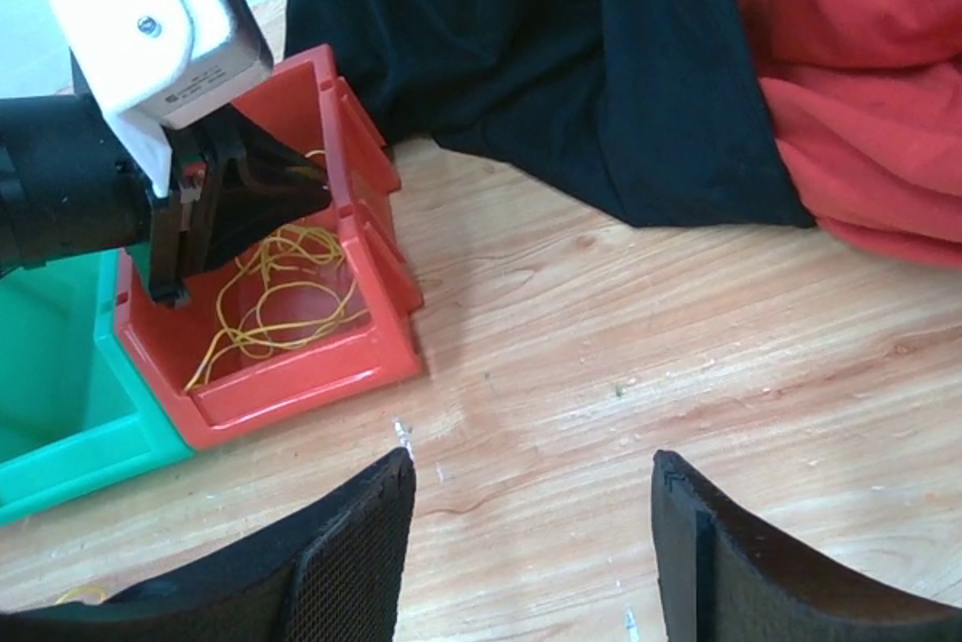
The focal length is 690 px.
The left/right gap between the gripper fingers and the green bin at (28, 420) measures 289 mm left.
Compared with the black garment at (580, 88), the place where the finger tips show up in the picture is lower.
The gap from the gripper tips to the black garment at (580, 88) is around 307 mm.
